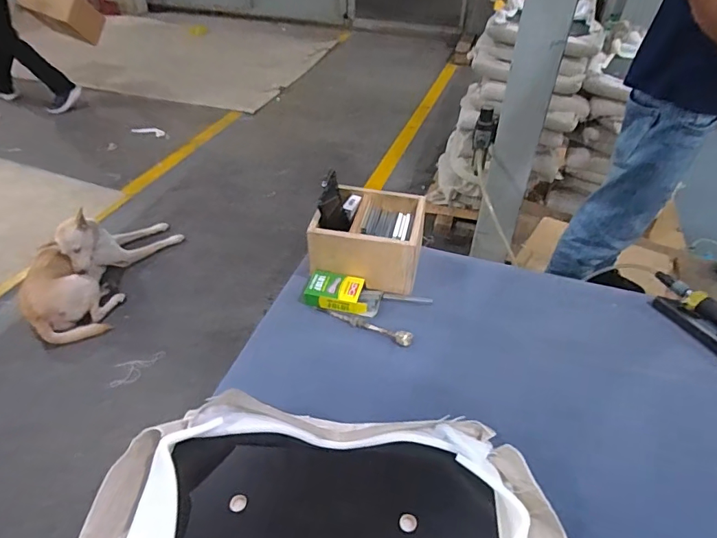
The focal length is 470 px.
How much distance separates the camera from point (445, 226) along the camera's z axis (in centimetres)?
236.5

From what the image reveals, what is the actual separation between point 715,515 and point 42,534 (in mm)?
1730

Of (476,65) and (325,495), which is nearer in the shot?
(325,495)

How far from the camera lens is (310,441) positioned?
660mm

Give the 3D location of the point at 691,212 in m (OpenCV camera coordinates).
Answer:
(1.533, -0.261, 2.147)

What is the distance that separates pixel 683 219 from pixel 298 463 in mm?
2282

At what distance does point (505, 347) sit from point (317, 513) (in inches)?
18.82

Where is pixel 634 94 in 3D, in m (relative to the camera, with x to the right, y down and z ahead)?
(0.656, -0.415, 1.108)

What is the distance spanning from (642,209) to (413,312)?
0.699m

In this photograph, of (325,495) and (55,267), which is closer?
(325,495)

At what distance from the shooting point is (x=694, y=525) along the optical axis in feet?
2.210

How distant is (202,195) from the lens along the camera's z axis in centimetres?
260.8

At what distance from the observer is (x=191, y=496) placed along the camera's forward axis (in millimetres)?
599

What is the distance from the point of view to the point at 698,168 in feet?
6.805

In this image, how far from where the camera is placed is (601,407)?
31.95 inches

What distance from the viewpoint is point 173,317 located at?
199.8cm

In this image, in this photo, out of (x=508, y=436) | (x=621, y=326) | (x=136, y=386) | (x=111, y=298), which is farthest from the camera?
(x=111, y=298)

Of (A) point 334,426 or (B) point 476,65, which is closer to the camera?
(A) point 334,426

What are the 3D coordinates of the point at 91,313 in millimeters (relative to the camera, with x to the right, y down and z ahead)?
(-1111, 187, 1944)

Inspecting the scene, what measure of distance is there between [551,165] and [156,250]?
75.85 inches

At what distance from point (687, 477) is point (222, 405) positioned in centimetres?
71.8

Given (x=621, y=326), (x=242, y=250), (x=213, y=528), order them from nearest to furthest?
(x=213, y=528)
(x=621, y=326)
(x=242, y=250)

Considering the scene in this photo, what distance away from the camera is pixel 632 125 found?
112.9 centimetres
